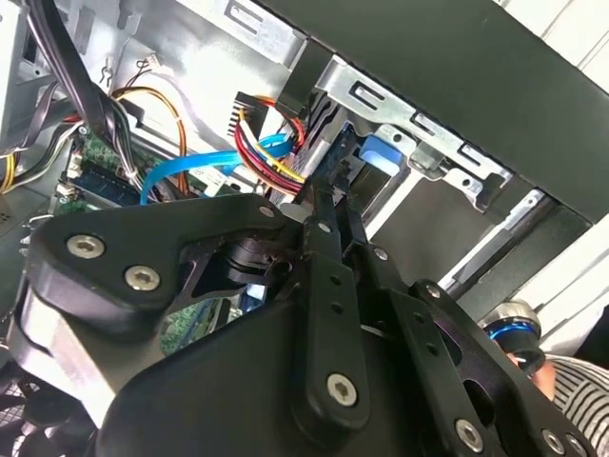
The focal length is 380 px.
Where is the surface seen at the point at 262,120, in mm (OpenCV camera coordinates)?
(-18, -48, 169)

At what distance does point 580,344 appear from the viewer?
22.99 inches

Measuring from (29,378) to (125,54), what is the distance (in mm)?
300

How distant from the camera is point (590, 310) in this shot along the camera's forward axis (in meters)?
0.405

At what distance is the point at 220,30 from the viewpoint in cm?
27.3

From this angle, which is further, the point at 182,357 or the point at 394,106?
the point at 394,106

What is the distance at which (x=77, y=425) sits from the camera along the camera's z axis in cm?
32.9

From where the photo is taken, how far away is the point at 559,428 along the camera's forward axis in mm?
82

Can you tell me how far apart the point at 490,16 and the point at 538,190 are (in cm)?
7.0

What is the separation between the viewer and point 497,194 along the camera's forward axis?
0.487 ft

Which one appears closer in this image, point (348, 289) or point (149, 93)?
point (348, 289)

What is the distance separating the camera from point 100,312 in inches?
2.55

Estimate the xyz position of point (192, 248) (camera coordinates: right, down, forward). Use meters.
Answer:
(-0.025, 0.005, 0.087)

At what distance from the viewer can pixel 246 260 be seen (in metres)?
0.109

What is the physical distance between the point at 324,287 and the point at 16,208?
0.337m

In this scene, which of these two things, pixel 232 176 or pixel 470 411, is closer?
pixel 470 411

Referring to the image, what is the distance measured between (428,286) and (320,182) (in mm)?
60

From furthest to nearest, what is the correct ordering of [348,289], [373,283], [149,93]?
[149,93] → [373,283] → [348,289]

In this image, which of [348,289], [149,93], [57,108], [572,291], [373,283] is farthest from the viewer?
[572,291]

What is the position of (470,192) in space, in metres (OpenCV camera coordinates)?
(0.071, -0.014, 0.159)

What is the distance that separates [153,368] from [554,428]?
84mm

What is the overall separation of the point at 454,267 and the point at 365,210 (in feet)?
0.154

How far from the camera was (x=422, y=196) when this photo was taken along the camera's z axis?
10.61 inches
